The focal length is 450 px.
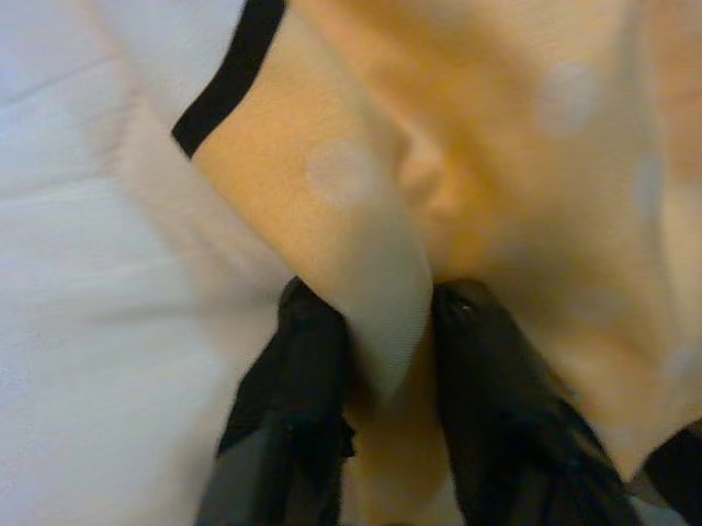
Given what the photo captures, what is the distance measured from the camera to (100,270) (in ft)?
0.289

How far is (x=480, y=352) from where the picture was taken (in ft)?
0.215

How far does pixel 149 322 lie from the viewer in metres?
0.090

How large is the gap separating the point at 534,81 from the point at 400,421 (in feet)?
0.202

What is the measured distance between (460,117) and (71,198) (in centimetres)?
7.5

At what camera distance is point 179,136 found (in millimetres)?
80

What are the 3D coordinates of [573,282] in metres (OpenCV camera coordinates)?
(0.040, 0.003, 0.083)

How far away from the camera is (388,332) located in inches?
2.91

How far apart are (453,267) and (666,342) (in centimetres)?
4.3

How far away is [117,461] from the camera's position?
88mm

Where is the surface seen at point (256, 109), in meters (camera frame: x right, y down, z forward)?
(-0.016, -0.025, 0.071)

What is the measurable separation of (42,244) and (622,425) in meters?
0.119

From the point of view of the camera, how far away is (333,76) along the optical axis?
0.072 metres

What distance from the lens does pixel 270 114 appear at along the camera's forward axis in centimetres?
7.1

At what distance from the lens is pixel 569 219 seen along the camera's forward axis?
0.078 meters

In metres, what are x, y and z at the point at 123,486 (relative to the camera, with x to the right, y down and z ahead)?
(-0.046, 0.044, 0.088)

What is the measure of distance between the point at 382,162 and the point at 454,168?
0.015 metres

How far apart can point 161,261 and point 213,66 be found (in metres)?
0.039
